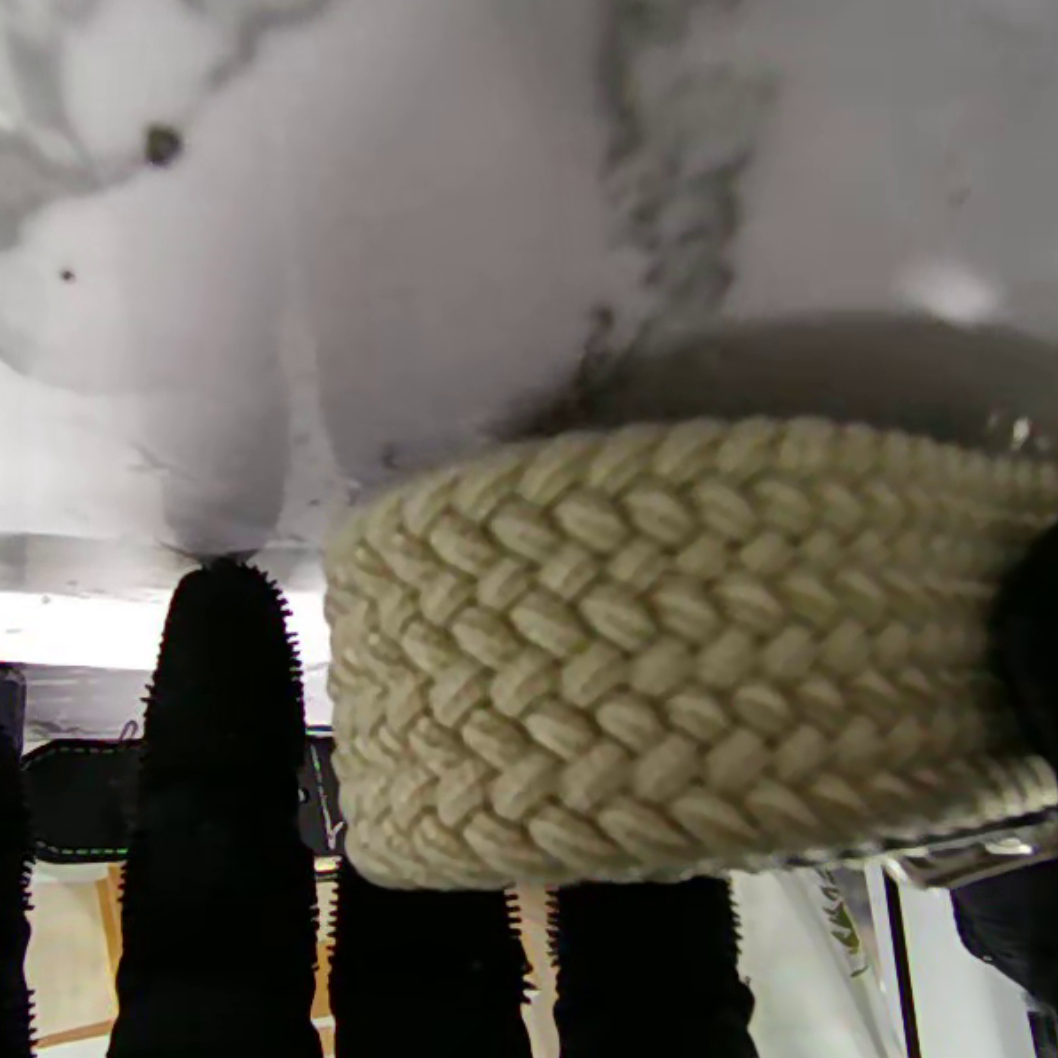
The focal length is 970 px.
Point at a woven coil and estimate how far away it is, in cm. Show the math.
Pixel: (664, 691)
Edges: (714, 422), (736, 869)
Span in pixels = sqrt((736 - 714)^2 + (869 - 422)^2) = 448 px
Actual span ≈ 3.4 cm
Distance from the camera = focal length * actual span / span in pixels = 970 * 3.4 / 448 = 7.4 cm
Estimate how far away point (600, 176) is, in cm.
6.4
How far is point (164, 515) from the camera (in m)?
0.115
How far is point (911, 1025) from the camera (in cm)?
129.9
